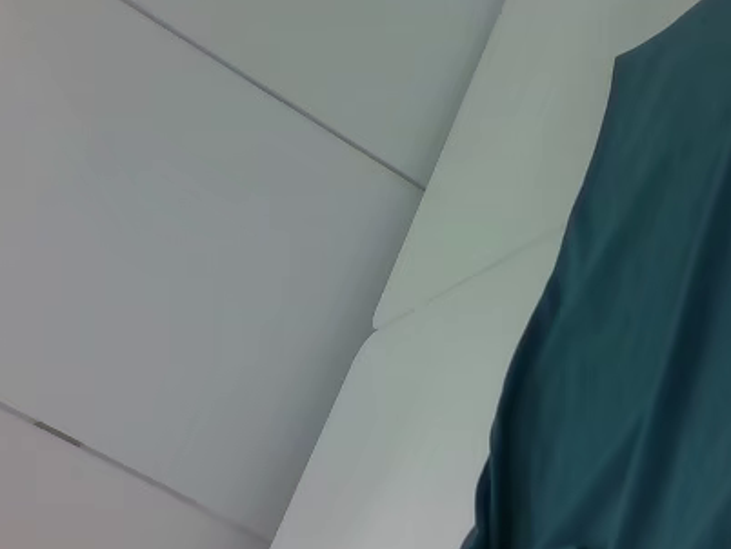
Question: Which of the spot at pixel (653, 488) and the spot at pixel (219, 480) is at the greater distance from the camera?
Answer: The spot at pixel (219, 480)

Question: which is deeper the spot at pixel (310, 35) or the spot at pixel (650, 460)
Answer: The spot at pixel (310, 35)

Question: Need the farther of the spot at pixel (313, 524) and the spot at pixel (219, 231) from the camera.
Answer: The spot at pixel (219, 231)

Question: How far is the spot at pixel (653, 488) from the spot at pixel (650, 460)? [millimetres]
Answer: 13 millimetres

Question: How far is the spot at pixel (477, 104) from where the picture was taken? [millimetres]
Answer: 1133 millimetres

Question: In three-dimensional space, how far apart are the spot at pixel (219, 231) and the spot at pixel (313, 524)? [millimetres]
Answer: 320 millimetres

Question: Estimate the true distance between the spot at pixel (310, 35) and the spot at pixel (219, 480). [millimetres]
Answer: 475 millimetres

